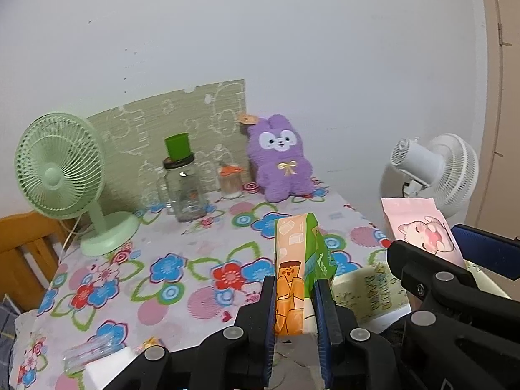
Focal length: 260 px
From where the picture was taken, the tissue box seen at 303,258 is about 11.5 centimeters away.
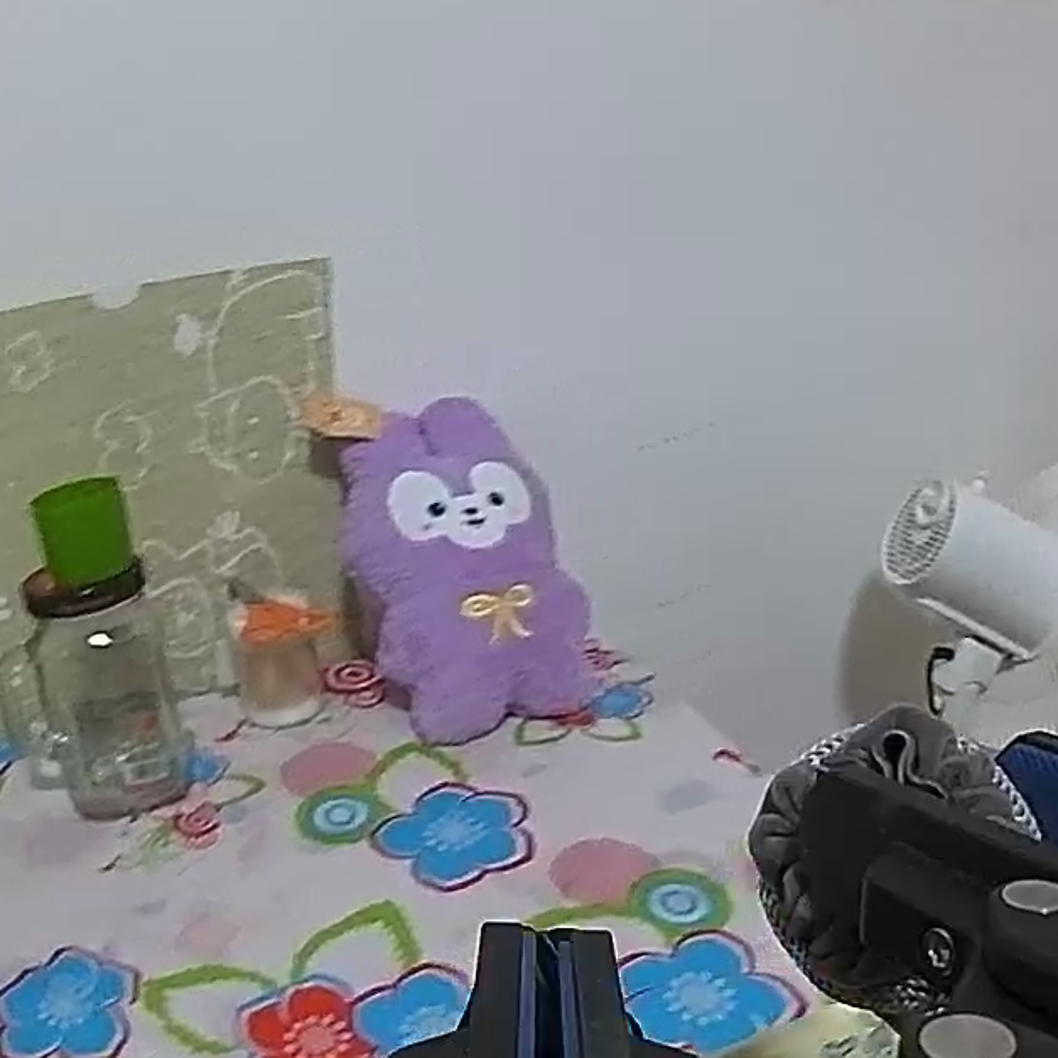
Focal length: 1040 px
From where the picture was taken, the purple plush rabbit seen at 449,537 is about 61.9 centimeters away.
